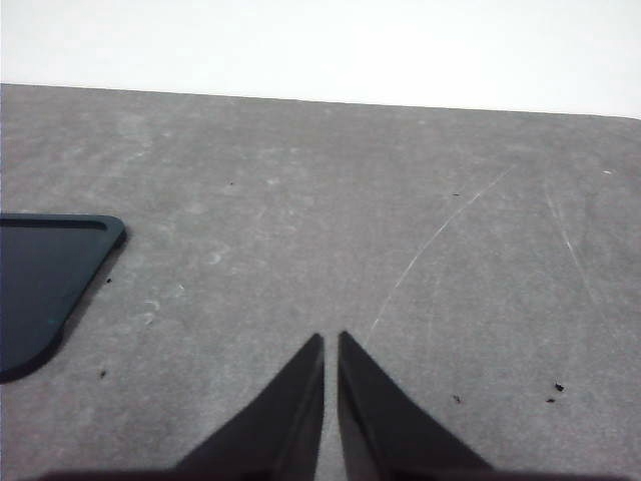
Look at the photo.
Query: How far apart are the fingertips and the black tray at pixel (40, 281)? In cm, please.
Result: 27.1 cm
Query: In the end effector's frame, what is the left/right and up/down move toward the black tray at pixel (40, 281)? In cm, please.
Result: left by 19.7 cm, down by 6.6 cm
